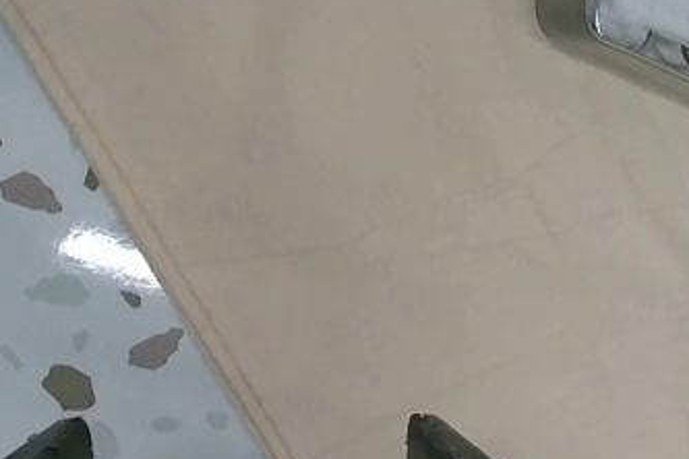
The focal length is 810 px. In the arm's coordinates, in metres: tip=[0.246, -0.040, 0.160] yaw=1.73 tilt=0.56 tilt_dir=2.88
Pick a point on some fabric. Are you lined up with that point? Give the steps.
Fabric: at (398, 209)
Going straight down, the gripper lands at: (162, 230)
Error right in the picture ≈ 0.087 m
Error up in the picture ≈ 0.002 m
Picture right, in the arm's axes = (cos(yaw), sin(yaw)) = (cos(1.73), sin(1.73)) = (-0.159, 0.987)
Picture up, in the arm's axes = (-sin(yaw), cos(yaw)) = (-0.987, -0.159)
Move = error right · picture right + error up · picture up = 0.087 · (-0.159, 0.987) + 0.002 · (-0.987, -0.159) = (-0.016, 0.086) m
Target = tip + move = (0.246, -0.040) + (-0.016, 0.086) = (0.230, 0.046) m
Length of the move = √((-0.016)² + 0.086²) = 0.087 m
Lined up (within 0.02 m)? 0.087 ≥ 0.02, so no
